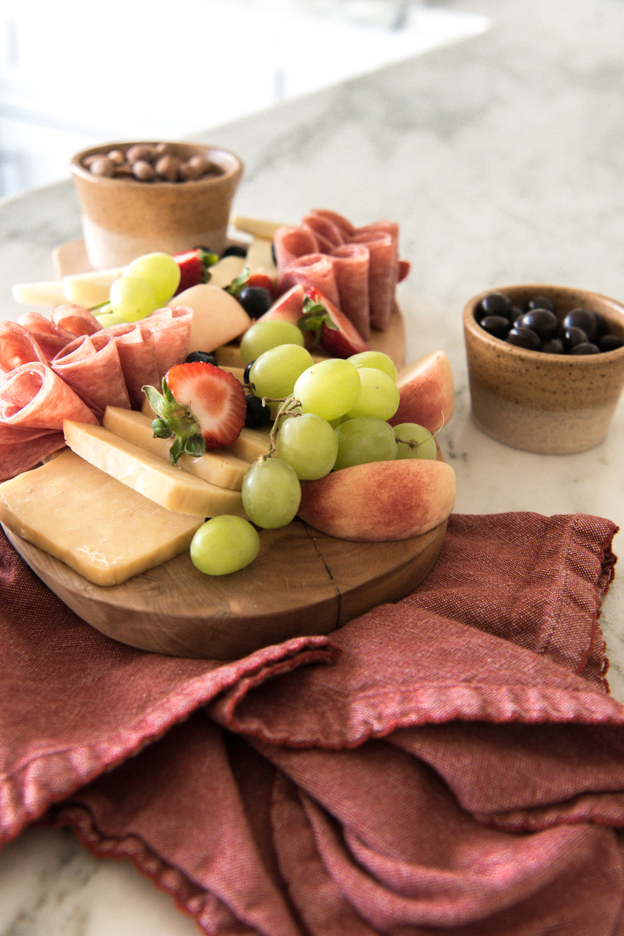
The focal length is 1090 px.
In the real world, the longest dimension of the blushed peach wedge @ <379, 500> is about 5.5 cm.
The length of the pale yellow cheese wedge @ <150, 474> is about 7.1 cm.
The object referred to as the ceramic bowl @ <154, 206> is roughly 8.0 cm long.
